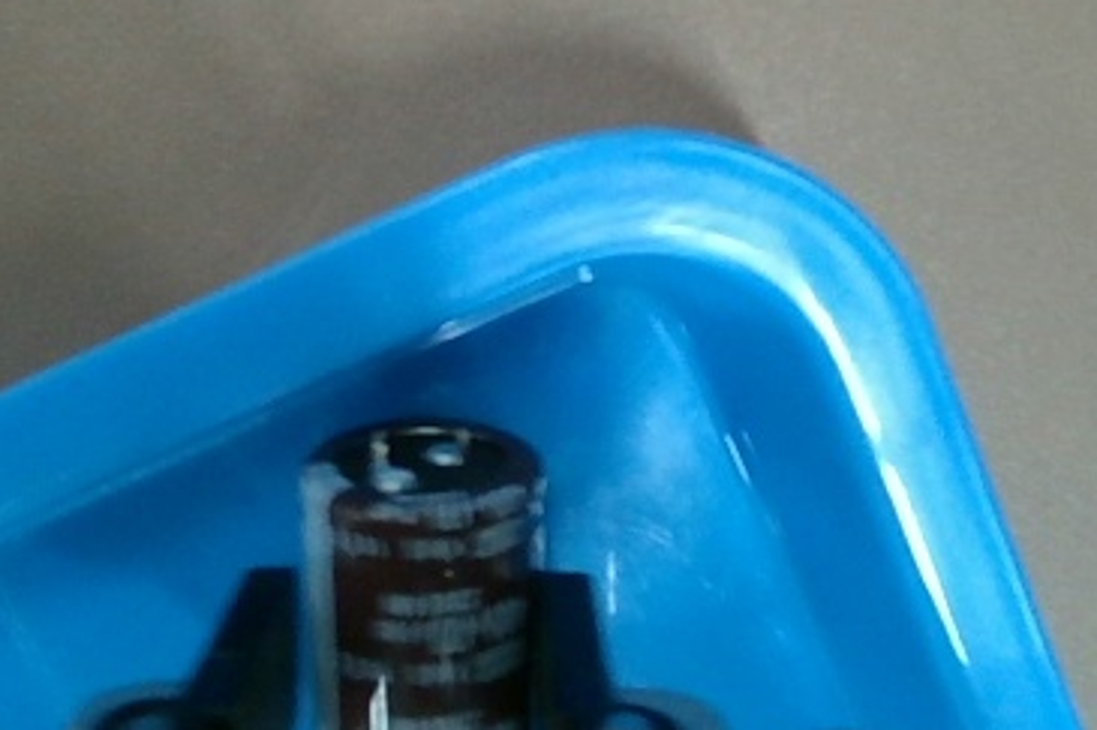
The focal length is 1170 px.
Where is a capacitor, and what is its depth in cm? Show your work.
Pixel: (422, 509)
Endpoints: (314, 633), (527, 633)
Size in pixels = 527 - 314 = 213 px
Physical size: about 2.6 cm
Distance from the camera = focal length * physical size / size in pixels = 1170 * 2.6 / 213 = 14.3 cm
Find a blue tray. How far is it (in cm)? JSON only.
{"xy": [653, 301], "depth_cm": 15.7}
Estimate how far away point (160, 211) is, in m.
0.15
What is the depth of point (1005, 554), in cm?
13.6
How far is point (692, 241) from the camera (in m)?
0.12
